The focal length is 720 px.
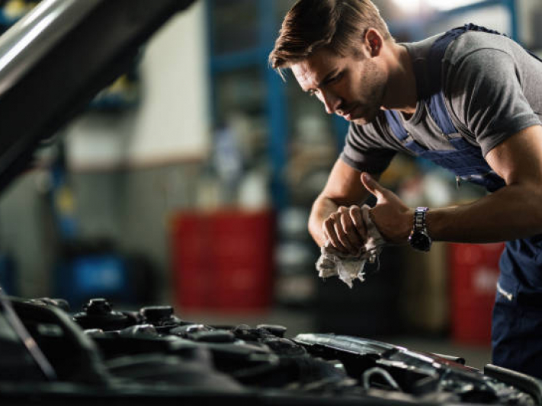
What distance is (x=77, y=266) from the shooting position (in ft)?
25.2

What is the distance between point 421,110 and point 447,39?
0.17 metres

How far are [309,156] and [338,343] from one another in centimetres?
580

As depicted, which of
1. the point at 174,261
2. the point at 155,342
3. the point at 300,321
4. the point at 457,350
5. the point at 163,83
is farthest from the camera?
the point at 163,83

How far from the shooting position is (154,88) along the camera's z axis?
9374 millimetres

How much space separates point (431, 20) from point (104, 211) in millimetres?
5819

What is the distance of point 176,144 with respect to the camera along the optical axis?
908 cm

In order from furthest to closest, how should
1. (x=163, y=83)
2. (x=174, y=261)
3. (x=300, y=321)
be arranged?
(x=163, y=83) → (x=174, y=261) → (x=300, y=321)

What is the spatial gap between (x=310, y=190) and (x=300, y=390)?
19.3 ft

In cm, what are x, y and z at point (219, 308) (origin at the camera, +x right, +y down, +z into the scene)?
(-51, 105, 720)

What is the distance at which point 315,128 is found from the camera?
24.6 feet

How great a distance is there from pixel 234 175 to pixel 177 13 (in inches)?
265

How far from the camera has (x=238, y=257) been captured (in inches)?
281

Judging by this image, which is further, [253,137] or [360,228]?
[253,137]

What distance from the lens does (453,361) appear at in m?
1.37

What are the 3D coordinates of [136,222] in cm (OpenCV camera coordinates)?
(-181, 26, 977)

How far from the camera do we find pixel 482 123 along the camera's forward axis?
1.44 metres

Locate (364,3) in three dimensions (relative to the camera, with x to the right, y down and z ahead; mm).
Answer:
(214, -456, 1650)

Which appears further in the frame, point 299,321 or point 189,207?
point 189,207

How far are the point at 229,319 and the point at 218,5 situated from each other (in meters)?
3.83

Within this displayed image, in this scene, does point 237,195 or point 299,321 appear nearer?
point 299,321

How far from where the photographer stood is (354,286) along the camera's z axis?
5130 mm

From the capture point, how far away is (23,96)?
2.94 ft
